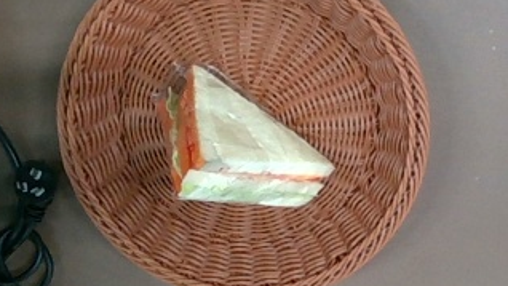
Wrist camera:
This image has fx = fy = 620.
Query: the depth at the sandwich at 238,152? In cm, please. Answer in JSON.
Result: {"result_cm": 43.6}
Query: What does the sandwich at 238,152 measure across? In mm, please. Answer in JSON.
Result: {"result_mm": 124}
